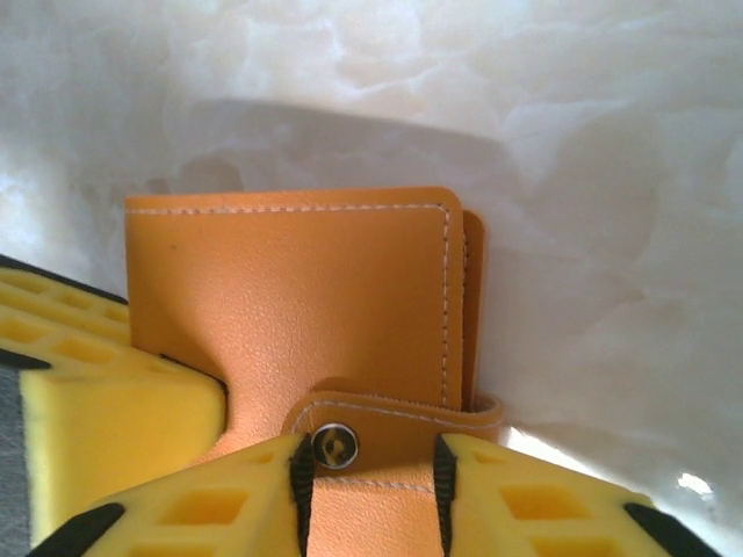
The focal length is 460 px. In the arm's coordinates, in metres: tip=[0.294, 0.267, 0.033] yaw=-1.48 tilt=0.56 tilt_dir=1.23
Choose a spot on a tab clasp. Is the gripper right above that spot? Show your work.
Tab clasp: at (395, 424)
Going straight down, the gripper lands at: (374, 455)
Gap right in the image ~ 0.003 m
Gap up in the image ~ 0.007 m
Image right, in the arm's axes = (cos(yaw), sin(yaw)) = (cos(-1.48), sin(-1.48)) = (0.091, -0.996)
Image up, in the arm's axes = (-sin(yaw), cos(yaw)) = (0.996, 0.091)
Move = gap right * image right + gap up * image up = 0.003 * (0.091, -0.996) + 0.007 * (0.996, 0.091) = (0.007, -0.002) m
New position = tip + move = (0.294, 0.267) + (0.007, -0.002) = (0.301, 0.265) m
Distance to move = sqrt(0.007**2 + (-0.002)**2) = 0.007 m
Lined up (within 0.02 m)? 0.007 < 0.02, so yes
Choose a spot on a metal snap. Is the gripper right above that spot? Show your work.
Metal snap: at (334, 445)
Going straight down, the gripper lands at: (374, 455)
Gap right in the image ~ -0.008 m
Gap up in the image ~ 0.002 m
Image right, in the arm's axes = (cos(yaw), sin(yaw)) = (cos(-1.48), sin(-1.48)) = (0.091, -0.996)
Image up, in the arm's axes = (-sin(yaw), cos(yaw)) = (0.996, 0.091)
Move = gap right * image right + gap up * image up = -0.008 * (0.091, -0.996) + 0.002 * (0.996, 0.091) = (0.001, 0.008) m
New position = tip + move = (0.294, 0.267) + (0.001, 0.008) = (0.295, 0.275) m
Distance to move = sqrt(0.001**2 + 0.008**2) = 0.008 m
Lined up (within 0.02 m)? 0.008 < 0.02, so yes
